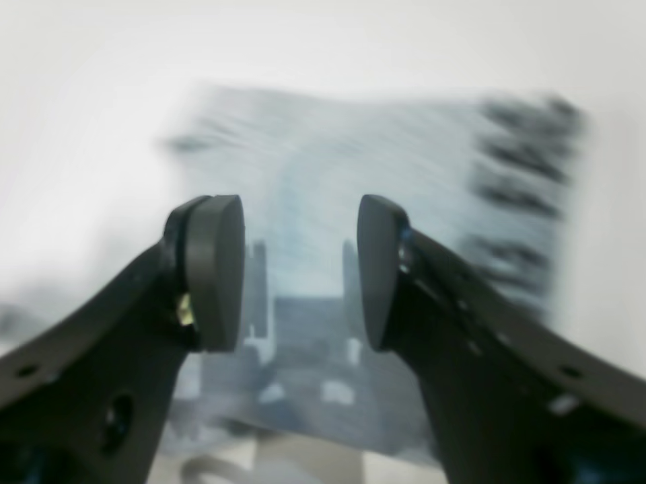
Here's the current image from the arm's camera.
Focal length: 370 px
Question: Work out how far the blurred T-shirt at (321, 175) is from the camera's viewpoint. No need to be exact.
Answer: 23 centimeters

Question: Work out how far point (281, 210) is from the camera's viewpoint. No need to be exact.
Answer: 23 centimeters

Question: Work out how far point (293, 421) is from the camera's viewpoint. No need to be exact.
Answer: 23 centimeters

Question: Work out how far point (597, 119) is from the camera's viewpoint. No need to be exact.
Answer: 20 centimeters

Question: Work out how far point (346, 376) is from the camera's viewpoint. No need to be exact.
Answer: 22 centimeters

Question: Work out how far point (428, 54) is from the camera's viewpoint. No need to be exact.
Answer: 22 centimeters

